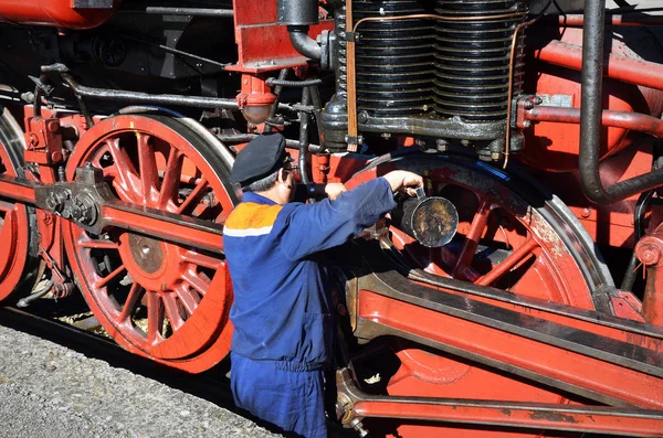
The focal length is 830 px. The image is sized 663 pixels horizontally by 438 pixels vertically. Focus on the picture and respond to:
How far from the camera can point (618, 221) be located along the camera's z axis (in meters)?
3.17

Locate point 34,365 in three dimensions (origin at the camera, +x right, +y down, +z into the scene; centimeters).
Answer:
(-117, 58, 325)

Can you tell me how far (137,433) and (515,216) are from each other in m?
1.59

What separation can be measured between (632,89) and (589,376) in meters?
0.99

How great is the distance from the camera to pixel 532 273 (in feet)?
10.8

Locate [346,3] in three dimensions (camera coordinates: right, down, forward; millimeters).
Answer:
(48, -693, 2658)

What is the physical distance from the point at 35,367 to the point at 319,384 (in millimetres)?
1112

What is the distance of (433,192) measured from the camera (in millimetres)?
3404

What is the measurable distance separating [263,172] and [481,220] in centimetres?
90

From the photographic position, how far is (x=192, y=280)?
3.99 meters

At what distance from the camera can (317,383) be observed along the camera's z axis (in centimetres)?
318

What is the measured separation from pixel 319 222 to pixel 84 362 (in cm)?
121

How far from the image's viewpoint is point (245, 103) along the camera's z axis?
3398 mm

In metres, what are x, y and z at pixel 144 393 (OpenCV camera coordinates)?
(-0.68, 0.63, 2.99)

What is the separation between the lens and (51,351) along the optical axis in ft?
11.1

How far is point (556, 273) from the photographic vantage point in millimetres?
3156

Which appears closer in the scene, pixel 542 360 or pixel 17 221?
pixel 542 360

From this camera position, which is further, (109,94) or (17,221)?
(17,221)

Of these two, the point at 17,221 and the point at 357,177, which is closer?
the point at 357,177

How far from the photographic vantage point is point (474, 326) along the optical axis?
2891 millimetres

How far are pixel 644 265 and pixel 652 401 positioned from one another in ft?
1.62

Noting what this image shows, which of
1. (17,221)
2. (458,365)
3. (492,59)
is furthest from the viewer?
(17,221)

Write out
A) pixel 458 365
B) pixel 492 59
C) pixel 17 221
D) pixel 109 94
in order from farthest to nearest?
pixel 17 221
pixel 109 94
pixel 458 365
pixel 492 59
